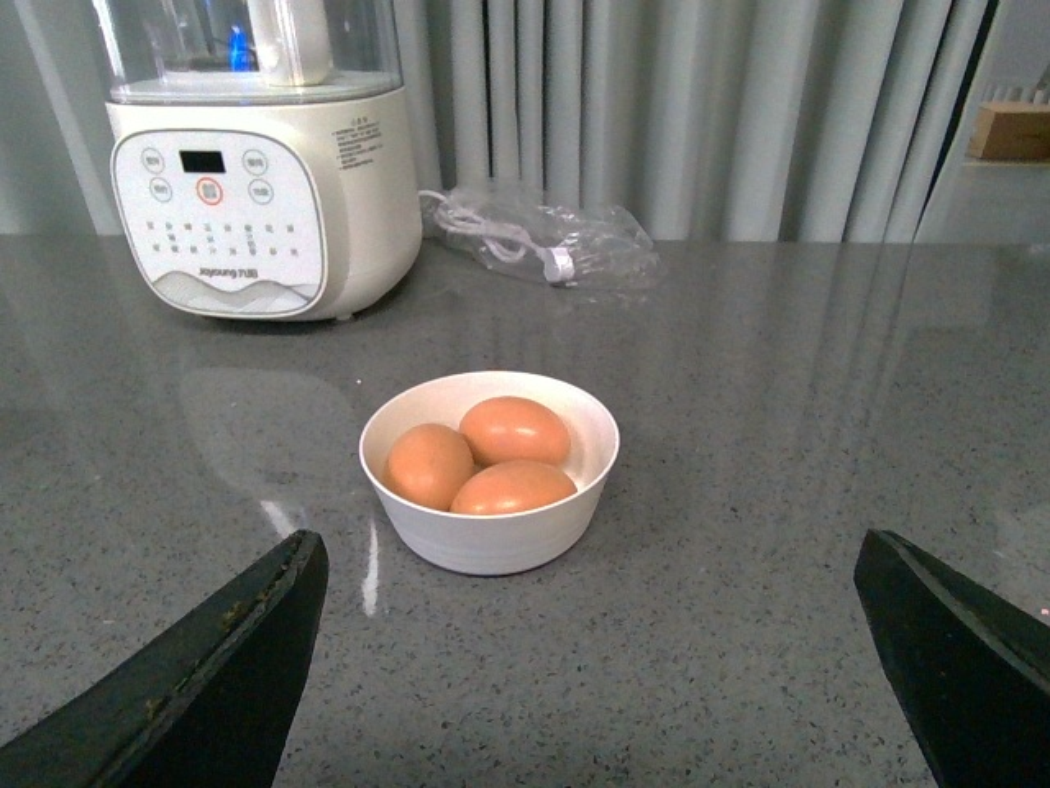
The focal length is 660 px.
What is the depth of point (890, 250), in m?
0.674
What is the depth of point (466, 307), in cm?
55.1
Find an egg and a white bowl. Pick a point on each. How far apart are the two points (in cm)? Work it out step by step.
Egg: at (515, 485), depth ≈ 27.7 cm
White bowl: at (461, 542), depth ≈ 26.6 cm
Offset in the image plane ≈ 3.1 cm
Depth offset = 27.7 - 26.6 = 1.1 cm
Straight-line distance = √(offset in the image plane² + depth offset²) = √(3.1² + 1.1²) = 3.3 cm
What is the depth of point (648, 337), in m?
0.503
